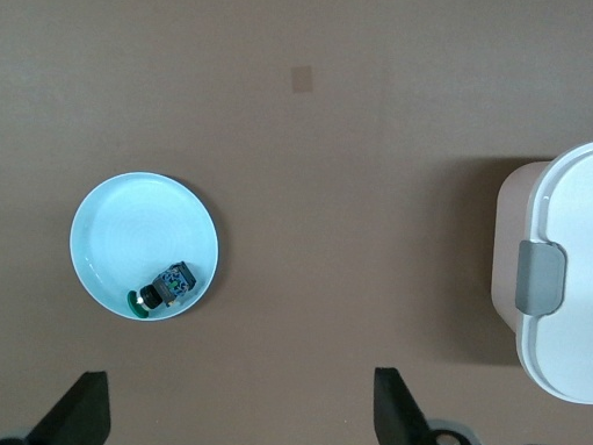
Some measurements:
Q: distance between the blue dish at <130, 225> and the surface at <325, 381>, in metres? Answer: The blue dish at <130, 225> and the surface at <325, 381> sit about 0.317 m from each other.
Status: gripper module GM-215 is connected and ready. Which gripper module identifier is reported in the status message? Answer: GM-215
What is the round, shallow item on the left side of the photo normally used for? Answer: It is normally used for holding or serving food.
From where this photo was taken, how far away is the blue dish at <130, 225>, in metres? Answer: The blue dish at <130, 225> appears at a camera distance of 0.553 m.
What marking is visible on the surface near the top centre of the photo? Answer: A small, slightly darker brown rectangle.
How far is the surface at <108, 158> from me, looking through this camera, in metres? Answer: The surface at <108, 158> has a depth from the camera of 0.543 m.
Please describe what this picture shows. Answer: The picture shows a brownish surface with a small dark object resting on a light blue plate at the left, a white-lidded container with a grey latch at the right, and two dark gripper fingers at the bottom edge.
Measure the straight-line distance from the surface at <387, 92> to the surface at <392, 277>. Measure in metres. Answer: The actual distance between the surface at <387, 92> and the surface at <392, 277> is close to 0.221 m.
